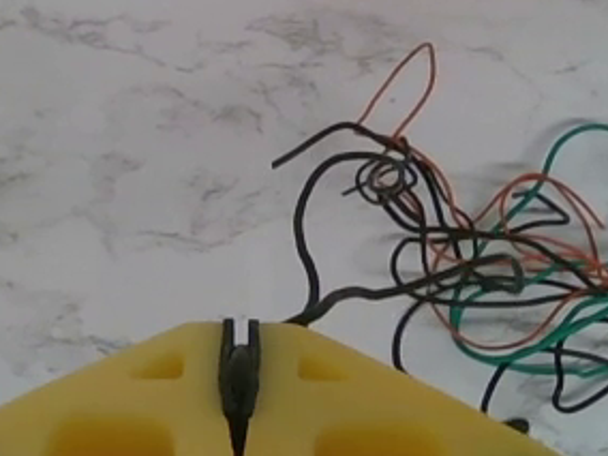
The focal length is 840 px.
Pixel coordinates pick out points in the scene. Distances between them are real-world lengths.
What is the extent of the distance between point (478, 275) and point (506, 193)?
0.04 meters

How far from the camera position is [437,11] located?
439 millimetres

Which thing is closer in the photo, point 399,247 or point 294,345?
point 294,345

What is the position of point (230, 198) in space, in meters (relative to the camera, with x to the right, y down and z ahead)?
(-0.036, -0.015, 0.406)

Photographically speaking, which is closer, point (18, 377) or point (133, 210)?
point (18, 377)

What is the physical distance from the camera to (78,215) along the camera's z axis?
399 mm

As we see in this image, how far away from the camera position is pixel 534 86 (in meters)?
0.43

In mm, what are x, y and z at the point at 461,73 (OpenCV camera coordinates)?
(80, -79, 430)

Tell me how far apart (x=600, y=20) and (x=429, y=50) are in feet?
0.31

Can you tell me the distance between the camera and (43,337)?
383mm

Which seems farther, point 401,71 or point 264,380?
point 401,71

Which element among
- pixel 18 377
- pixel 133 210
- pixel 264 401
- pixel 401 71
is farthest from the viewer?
pixel 401 71

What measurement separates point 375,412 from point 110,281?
0.33 metres

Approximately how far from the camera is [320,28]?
1.421 ft

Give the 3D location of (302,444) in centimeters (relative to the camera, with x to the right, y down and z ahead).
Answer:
(0.0, 1.8, 7.2)

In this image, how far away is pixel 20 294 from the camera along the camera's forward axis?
0.39m

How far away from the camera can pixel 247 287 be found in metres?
0.39

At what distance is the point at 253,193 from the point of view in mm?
406

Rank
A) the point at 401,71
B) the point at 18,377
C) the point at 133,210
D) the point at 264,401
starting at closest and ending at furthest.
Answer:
the point at 264,401 < the point at 18,377 < the point at 133,210 < the point at 401,71

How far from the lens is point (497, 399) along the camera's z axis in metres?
0.39

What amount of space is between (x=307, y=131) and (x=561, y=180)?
0.13m

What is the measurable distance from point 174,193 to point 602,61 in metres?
0.23

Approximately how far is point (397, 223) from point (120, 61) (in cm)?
16.3
